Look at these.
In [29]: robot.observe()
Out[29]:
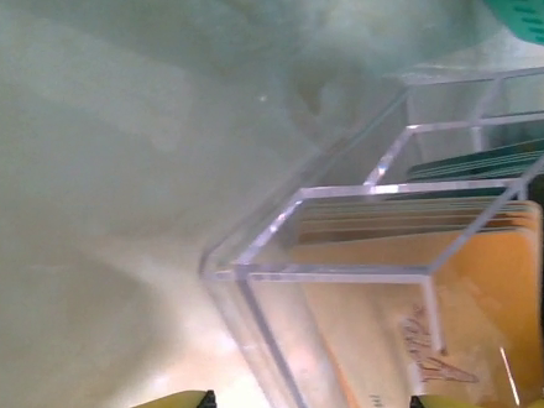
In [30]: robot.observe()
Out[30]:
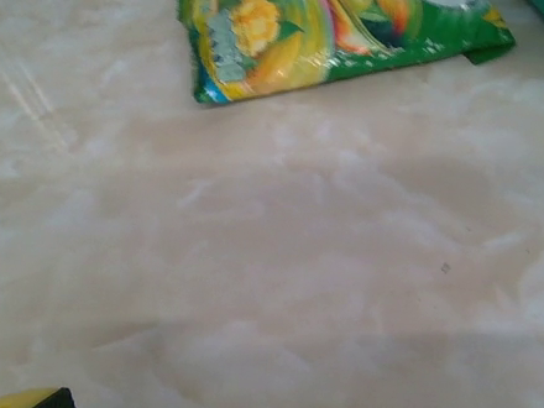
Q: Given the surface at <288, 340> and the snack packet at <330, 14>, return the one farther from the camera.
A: the snack packet at <330, 14>
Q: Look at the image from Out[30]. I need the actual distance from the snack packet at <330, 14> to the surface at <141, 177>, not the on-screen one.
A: ~11.2 cm
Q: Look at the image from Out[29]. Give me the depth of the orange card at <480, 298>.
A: ~10.8 cm
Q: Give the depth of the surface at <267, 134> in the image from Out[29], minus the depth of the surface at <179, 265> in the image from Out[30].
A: -6.1 cm
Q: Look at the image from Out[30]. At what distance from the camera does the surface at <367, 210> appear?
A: ~18.1 cm
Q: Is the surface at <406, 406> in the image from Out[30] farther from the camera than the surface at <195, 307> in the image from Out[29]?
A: yes
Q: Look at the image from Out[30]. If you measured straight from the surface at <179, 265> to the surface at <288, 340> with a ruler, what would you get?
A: ~5.1 cm
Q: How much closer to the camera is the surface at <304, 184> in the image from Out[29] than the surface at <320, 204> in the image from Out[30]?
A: 5.6 cm
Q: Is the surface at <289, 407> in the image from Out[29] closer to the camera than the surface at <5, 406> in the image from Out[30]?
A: no
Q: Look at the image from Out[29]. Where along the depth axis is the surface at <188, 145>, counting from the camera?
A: ~10.2 cm
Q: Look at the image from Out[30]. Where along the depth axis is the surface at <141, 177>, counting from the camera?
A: ~21.2 cm
